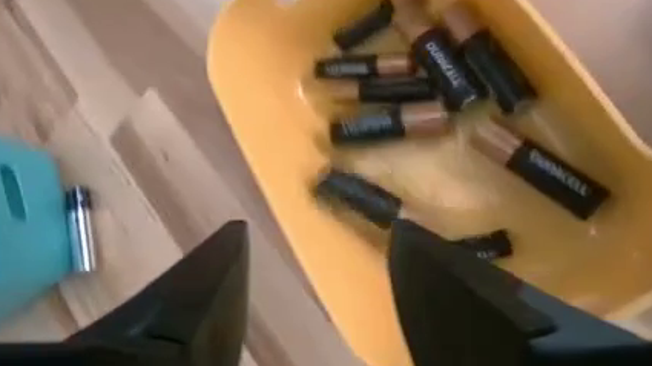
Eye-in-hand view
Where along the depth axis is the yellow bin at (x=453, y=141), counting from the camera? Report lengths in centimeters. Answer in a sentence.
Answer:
Seen from the camera, the yellow bin at (x=453, y=141) lies at a depth of 21.1 centimeters.
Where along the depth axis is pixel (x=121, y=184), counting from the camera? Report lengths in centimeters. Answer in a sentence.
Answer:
Seen from the camera, pixel (x=121, y=184) lies at a depth of 28.0 centimeters.
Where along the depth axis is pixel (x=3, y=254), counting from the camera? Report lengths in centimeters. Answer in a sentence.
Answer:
Seen from the camera, pixel (x=3, y=254) lies at a depth of 24.1 centimeters.
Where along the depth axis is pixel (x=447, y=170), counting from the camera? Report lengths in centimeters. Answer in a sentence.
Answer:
Seen from the camera, pixel (x=447, y=170) lies at a depth of 21.1 centimeters.
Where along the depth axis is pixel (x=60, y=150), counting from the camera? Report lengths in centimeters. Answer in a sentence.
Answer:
Seen from the camera, pixel (x=60, y=150) lies at a depth of 30.2 centimeters.
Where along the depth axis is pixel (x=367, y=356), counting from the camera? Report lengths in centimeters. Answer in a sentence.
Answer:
Seen from the camera, pixel (x=367, y=356) lies at a depth of 15.5 centimeters.
